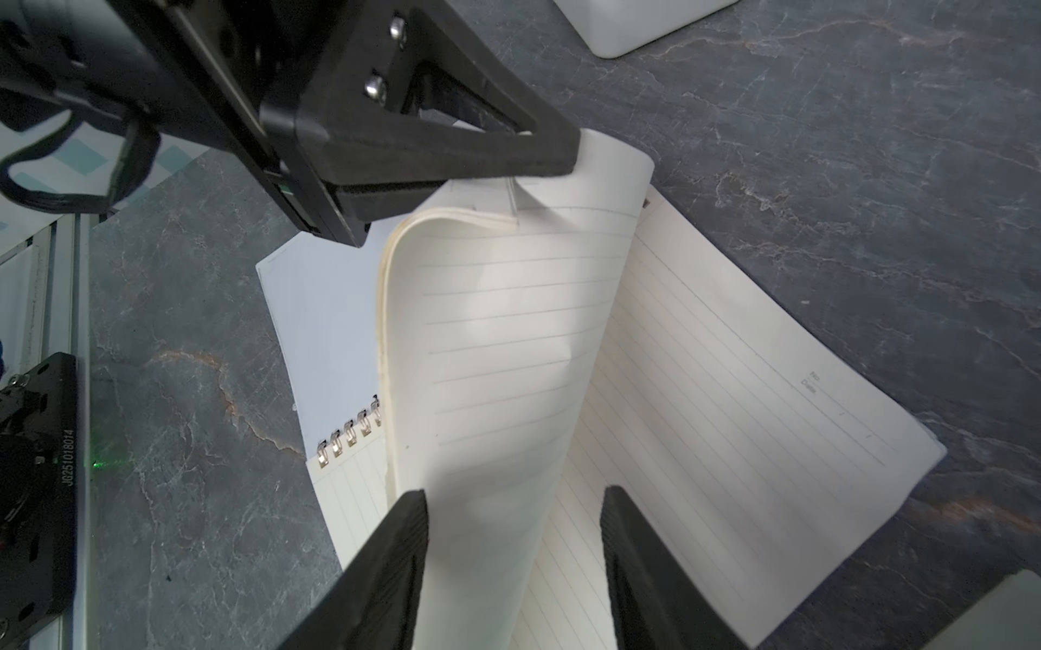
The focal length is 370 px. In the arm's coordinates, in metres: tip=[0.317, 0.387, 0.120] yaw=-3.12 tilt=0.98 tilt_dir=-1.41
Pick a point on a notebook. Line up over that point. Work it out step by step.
Notebook: at (648, 380)
Where the gripper would land: (533, 524)
Gap right in the picture ≈ 0.055 m
Gap up in the picture ≈ 0.068 m
Picture right, in the arm's axes = (cos(yaw), sin(yaw)) = (cos(-3.12), sin(-3.12)) = (-1.000, -0.022)
Picture up, in the arm's axes = (-sin(yaw), cos(yaw)) = (0.022, -1.000)
Move = gap right × picture right + gap up × picture up = 0.055 × (-1.000, -0.022) + 0.068 × (0.022, -1.000) = (-0.054, -0.069) m
New position = tip + move = (0.317, 0.387) + (-0.054, -0.069) = (0.263, 0.318) m
Length of the move = √((-0.054)² + (-0.069)²) = 0.088 m
Lined up before the move (within 0.02 m)? 0.088 ≥ 0.02, so no
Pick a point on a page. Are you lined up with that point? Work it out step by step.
Page: at (504, 262)
Where the gripper would land: (533, 524)
Gap right in the picture ≈ 0.000 m
Gap up in the picture ≈ 0.066 m
Picture right, in the arm's axes = (cos(yaw), sin(yaw)) = (cos(-3.12), sin(-3.12)) = (-1.000, -0.022)
Picture up, in the arm's axes = (-sin(yaw), cos(yaw)) = (0.022, -1.000)
Move = gap right × picture right + gap up × picture up = 0.000 × (-1.000, -0.022) + 0.066 × (0.022, -1.000) = (0.001, -0.066) m
New position = tip + move = (0.317, 0.387) + (0.001, -0.066) = (0.318, 0.321) m
Length of the move = √(0.001² + (-0.066)²) = 0.066 m
Lined up (within 0.02 m)? 0.066 ≥ 0.02, so no
